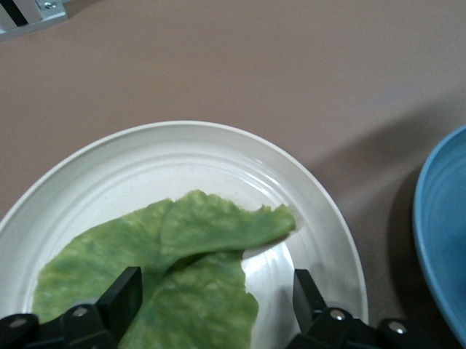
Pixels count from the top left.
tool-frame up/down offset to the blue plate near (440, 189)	Up by 52 mm.
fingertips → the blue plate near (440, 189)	159 mm.
